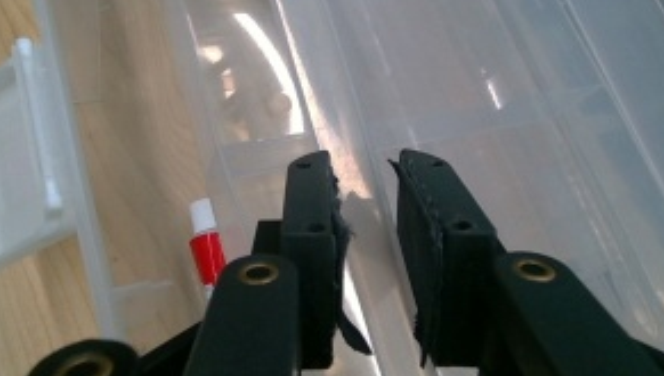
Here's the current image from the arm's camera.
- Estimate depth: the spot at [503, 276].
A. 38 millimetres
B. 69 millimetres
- B. 69 millimetres
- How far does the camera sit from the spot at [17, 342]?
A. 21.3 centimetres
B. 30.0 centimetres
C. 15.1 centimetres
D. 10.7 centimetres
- A. 21.3 centimetres
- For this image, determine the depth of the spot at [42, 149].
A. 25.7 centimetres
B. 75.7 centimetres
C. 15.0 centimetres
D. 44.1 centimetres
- C. 15.0 centimetres
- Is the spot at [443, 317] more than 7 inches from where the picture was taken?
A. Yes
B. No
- B. No
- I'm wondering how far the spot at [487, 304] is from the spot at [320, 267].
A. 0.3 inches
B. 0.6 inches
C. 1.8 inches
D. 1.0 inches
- D. 1.0 inches
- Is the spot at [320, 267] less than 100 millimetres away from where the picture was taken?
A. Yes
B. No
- A. Yes
